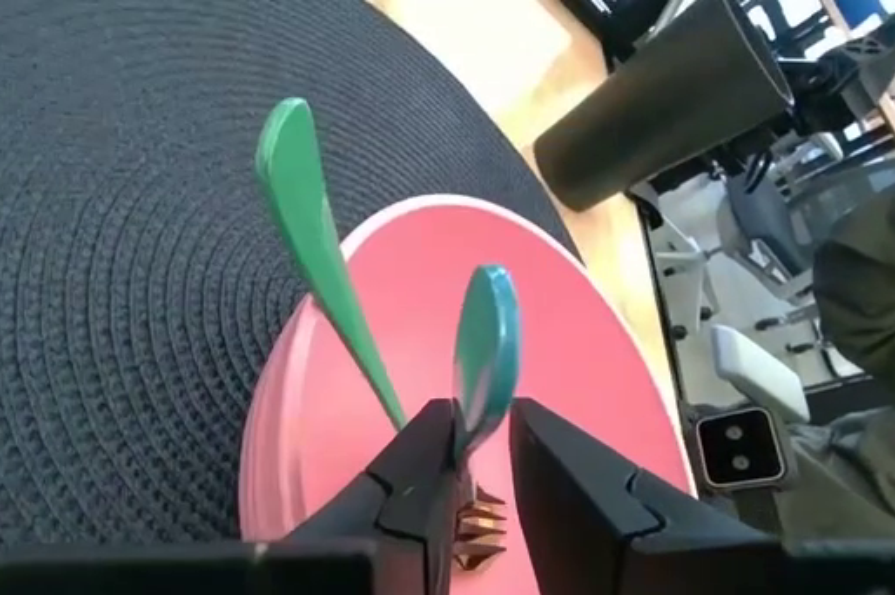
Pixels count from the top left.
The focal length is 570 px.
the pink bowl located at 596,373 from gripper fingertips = 107 millimetres.
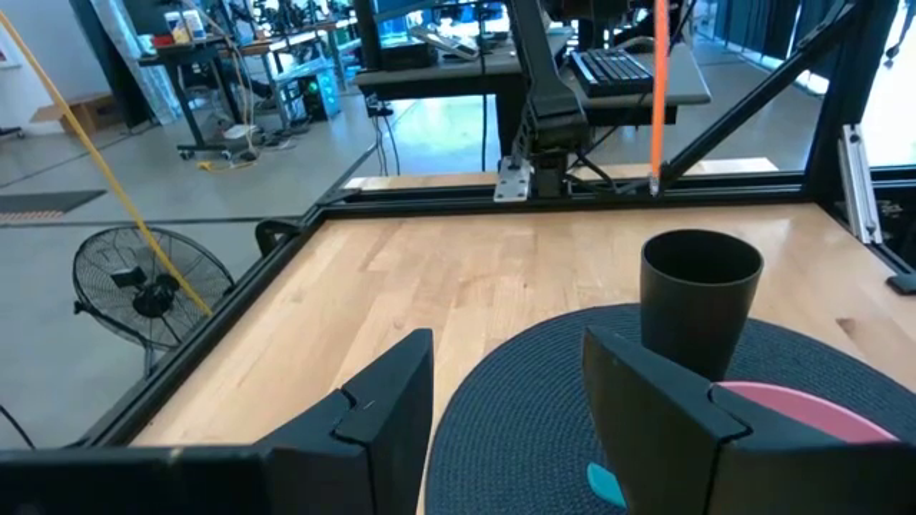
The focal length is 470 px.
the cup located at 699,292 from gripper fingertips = 230 millimetres.
